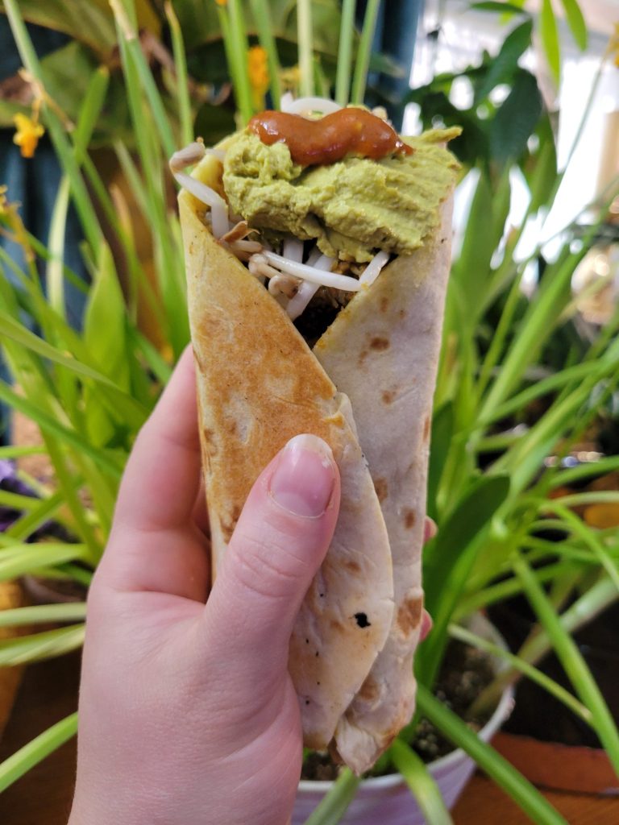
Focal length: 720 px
**open gripper how much for the grilled tortilla located at (356,424)?**
Approximately 6.5 centimeters.

**Let me know the length of the grilled tortilla located at (356,424).**
Approximately 18.4 centimeters.

**What is the maximum extent of the avocado spread?**
Approximately 5.7 centimeters.

**Could you work out the distance between the grilled tortilla located at (356,424) and the avocado spread located at (342,195)?**
Approximately 6.6 centimeters.

**What's the biggest dimension of the red sauce?**
Approximately 4.3 centimeters.

